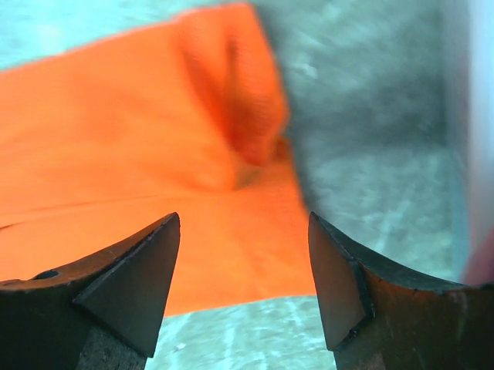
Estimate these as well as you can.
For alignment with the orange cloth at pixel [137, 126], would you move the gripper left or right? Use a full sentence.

Aligning the TCP with the orange cloth at pixel [137, 126] requires a shift to the left.

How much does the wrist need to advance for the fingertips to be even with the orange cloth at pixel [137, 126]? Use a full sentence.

Projected onto the approach axis, the distance from the fingertips to the orange cloth at pixel [137, 126] comes to 7.1 cm.

